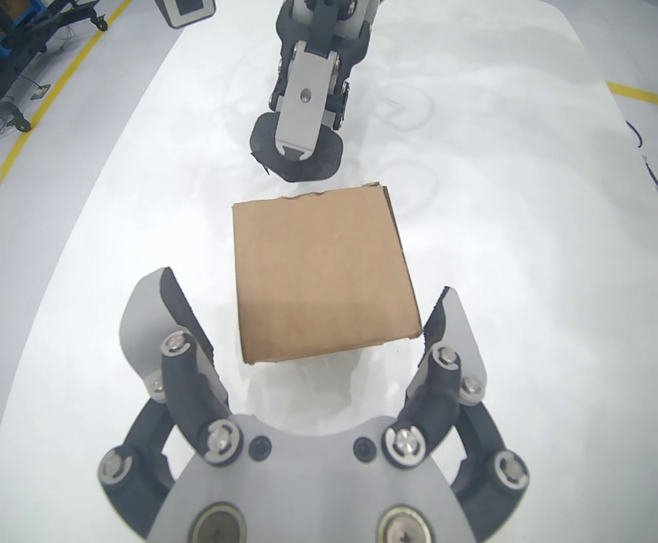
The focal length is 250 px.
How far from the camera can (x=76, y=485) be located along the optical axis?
150 millimetres

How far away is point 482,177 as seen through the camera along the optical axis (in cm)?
22.9

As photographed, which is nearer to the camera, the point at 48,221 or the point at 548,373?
the point at 548,373

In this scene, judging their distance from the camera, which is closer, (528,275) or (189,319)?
(189,319)

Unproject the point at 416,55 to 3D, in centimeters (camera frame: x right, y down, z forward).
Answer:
(12.8, -27.6, 29.2)

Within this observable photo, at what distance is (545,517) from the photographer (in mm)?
138

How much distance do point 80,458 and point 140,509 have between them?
174 mm

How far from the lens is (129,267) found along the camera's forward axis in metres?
0.206

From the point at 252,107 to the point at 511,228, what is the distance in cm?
28.8

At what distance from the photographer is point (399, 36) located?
12.01 inches

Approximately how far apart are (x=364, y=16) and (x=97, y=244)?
264 millimetres

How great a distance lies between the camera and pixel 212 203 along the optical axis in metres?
0.226

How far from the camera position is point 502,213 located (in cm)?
21.6

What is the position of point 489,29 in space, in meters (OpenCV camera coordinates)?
(0.249, -0.350, 0.313)

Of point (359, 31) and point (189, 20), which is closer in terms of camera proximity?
point (359, 31)

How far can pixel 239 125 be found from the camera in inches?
10.14

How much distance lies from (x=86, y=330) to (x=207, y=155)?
0.191 meters

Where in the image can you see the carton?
(313, 246)
